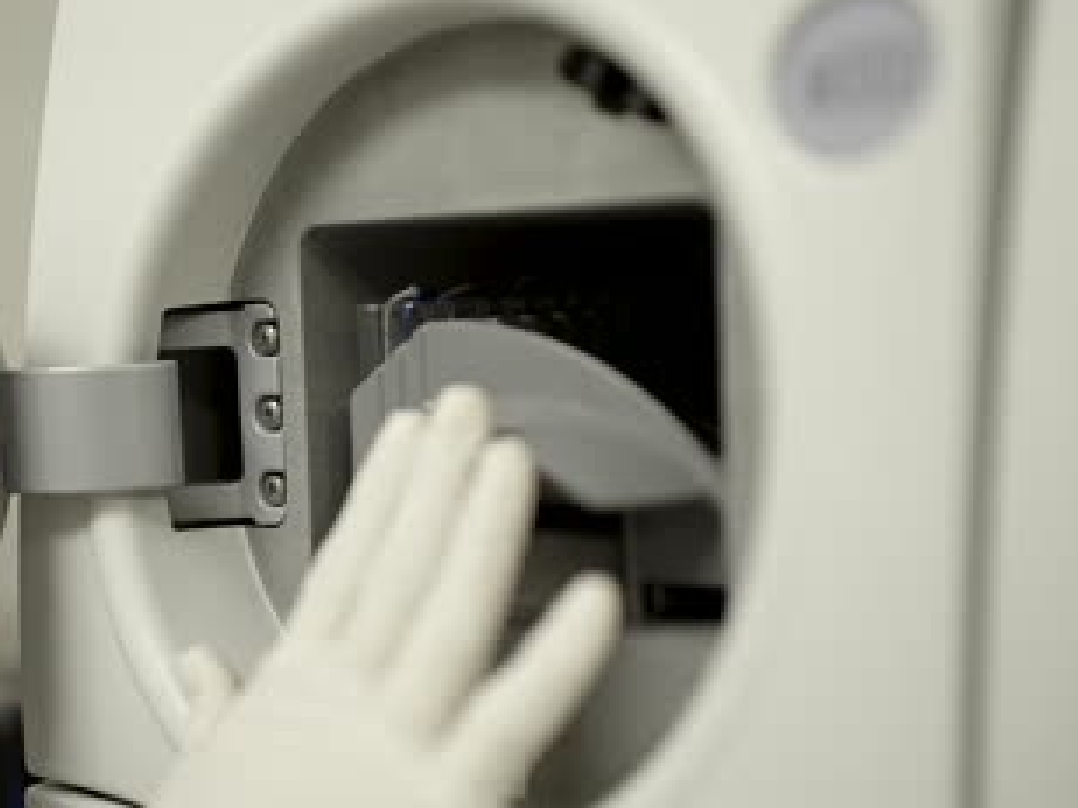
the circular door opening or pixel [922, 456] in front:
Pixel [922, 456].
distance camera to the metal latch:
65.5 cm.
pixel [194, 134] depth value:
63.5 cm.
